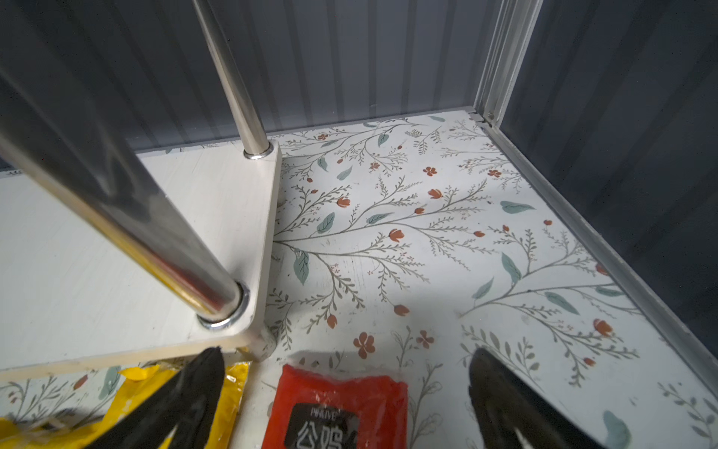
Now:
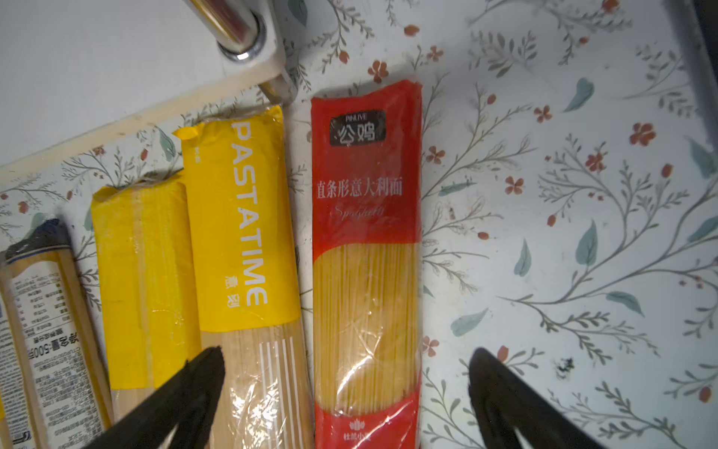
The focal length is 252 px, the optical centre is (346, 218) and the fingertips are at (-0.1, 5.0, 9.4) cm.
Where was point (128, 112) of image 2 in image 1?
[68, 355]
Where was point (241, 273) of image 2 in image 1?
out of view
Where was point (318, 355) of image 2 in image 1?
out of view
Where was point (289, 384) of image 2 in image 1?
out of view
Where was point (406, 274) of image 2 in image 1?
out of view
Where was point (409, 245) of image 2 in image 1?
out of view
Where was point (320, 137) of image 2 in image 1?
[276, 426]
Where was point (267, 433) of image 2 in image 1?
out of view
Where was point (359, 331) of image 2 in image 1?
out of view
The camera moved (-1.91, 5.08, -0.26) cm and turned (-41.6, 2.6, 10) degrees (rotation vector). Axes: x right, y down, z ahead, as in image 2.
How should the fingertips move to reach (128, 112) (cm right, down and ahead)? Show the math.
Same point in image 1: (68, 355)
Lens distortion: small, but non-square pixels can throw off triangulation
Estimated depth ≈ 15.8 cm
Right of the camera ≈ -13.7 cm
Down from the camera ≈ -6.3 cm
From the fingertips = (right, down, depth) - fingertips = (-13.7, -6.3, 15.8) - (-0.1, 5.0, 9.4) = (-13.6, -11.3, 6.4) cm
Is that point where the fingertips would close? no
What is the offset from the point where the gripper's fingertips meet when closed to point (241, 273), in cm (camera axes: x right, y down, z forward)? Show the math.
Same point in image 1: out of view, so can't triangulate
Estimated depth ≈ 18.7 cm
Right of the camera ≈ -7.8 cm
Down from the camera ≈ 3.8 cm
From the fingertips = (right, down, depth) - fingertips = (-7.8, 3.8, 18.7) - (-0.1, 5.0, 9.4) = (-7.7, -1.2, 9.3) cm
Is that point where the fingertips would close? no
